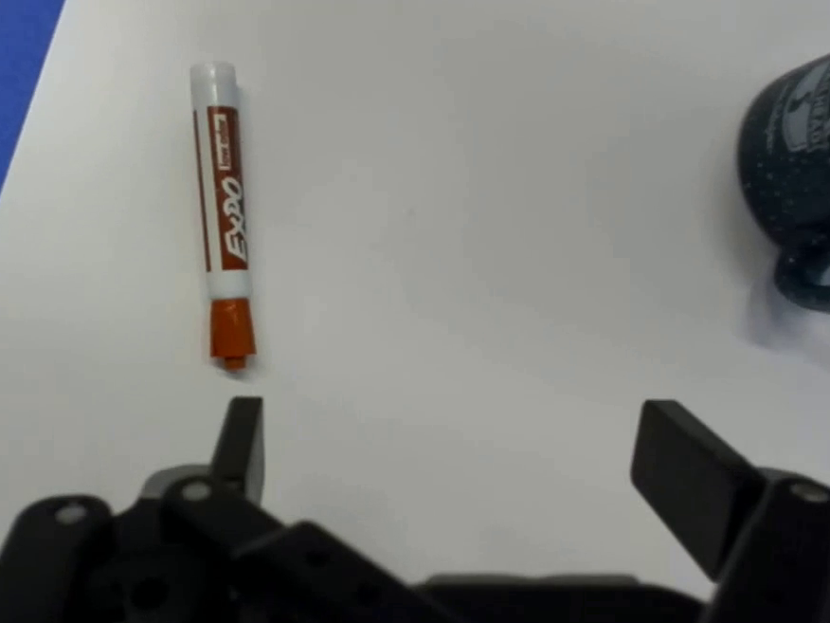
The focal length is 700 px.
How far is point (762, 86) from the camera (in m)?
0.344
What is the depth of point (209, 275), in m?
0.279
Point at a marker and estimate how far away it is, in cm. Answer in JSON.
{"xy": [223, 219], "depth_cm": 27.5}
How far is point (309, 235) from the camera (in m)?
0.296
